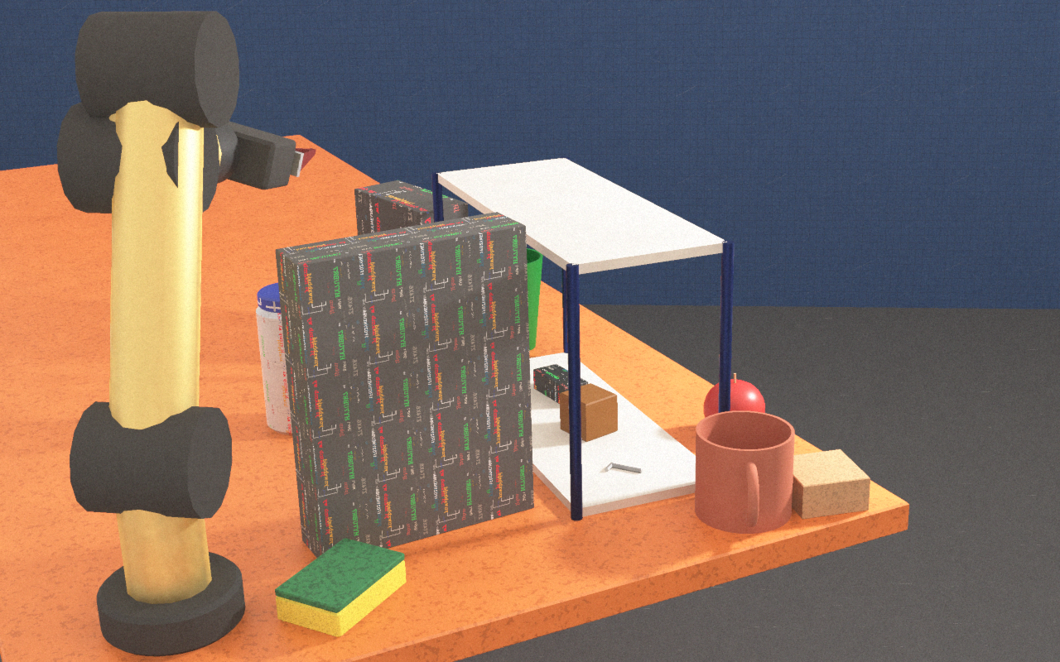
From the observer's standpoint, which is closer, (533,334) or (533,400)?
(533,400)

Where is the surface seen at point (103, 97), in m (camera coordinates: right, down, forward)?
(-0.321, -0.176, 1.056)

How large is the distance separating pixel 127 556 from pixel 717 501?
51.0cm

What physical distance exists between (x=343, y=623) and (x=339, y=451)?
0.507 ft

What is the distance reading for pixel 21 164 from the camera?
4737 millimetres

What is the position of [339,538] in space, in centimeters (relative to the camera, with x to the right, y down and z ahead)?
(-16.6, 18.1, 122.2)

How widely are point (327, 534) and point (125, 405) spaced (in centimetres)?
23.3

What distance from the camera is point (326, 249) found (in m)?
1.167

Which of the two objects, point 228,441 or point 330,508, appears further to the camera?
point 330,508

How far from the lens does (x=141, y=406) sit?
1.062 metres

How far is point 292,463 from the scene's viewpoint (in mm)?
1421

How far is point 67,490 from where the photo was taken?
4.521 ft

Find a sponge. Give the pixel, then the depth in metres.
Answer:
(340, 587), 1.133 metres

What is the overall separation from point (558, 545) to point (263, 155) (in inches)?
16.82

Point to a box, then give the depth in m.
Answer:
(408, 380), 1.209 m

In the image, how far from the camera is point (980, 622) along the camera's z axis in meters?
2.805

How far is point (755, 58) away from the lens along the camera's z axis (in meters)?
4.351

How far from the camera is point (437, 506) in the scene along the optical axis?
49.68 inches

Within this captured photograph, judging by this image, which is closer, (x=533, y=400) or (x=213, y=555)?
(x=213, y=555)
